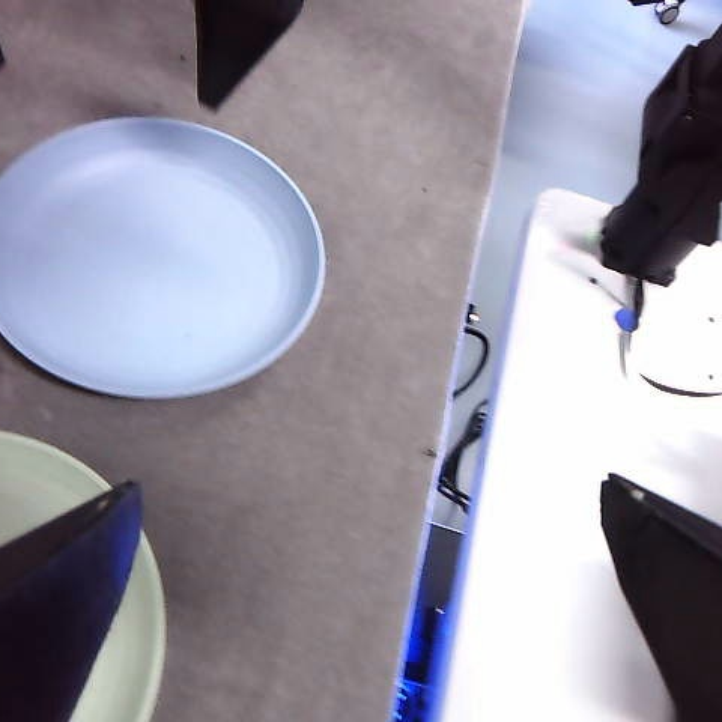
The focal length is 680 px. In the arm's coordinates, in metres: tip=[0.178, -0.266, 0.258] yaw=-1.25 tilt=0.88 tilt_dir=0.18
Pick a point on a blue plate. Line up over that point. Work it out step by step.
Blue plate: pixel (146, 257)
Spot straight below the gripper: (294, 654)
Offset right in the image ≈ -0.104 m
Offset up in the image ≈ 0.227 m
Image right, in the arm's axes = (cos(yaw), sin(yaw)) = (cos(-1.25), sin(-1.25)) = (0.315, -0.949)
Image up, in the arm's axes = (-sin(yaw), cos(yaw)) = (0.949, 0.315)
Move = offset right · image right + offset up · image up = -0.104 · (0.315, -0.949) + 0.227 · (0.949, 0.315) = (0.183, 0.170) m
Target = tip + move = (0.178, -0.266) + (0.183, 0.170) = (0.361, -0.096) m
Length of the move = √(0.183² + 0.170²) = 0.250 m
Lined up before moving (within 0.02 m)? 0.250 ≥ 0.02, so no
